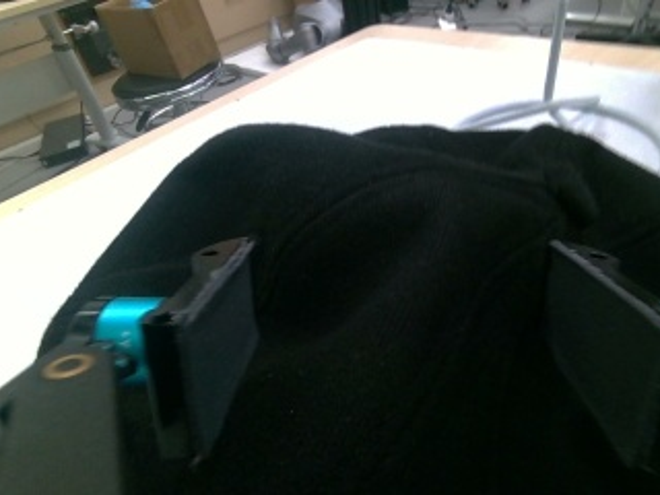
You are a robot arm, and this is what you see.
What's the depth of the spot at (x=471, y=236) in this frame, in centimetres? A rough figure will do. That's 12 centimetres.
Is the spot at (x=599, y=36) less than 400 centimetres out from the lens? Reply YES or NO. YES.
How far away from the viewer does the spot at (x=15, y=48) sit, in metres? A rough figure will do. The spot at (x=15, y=48) sits about 1.90 metres away.
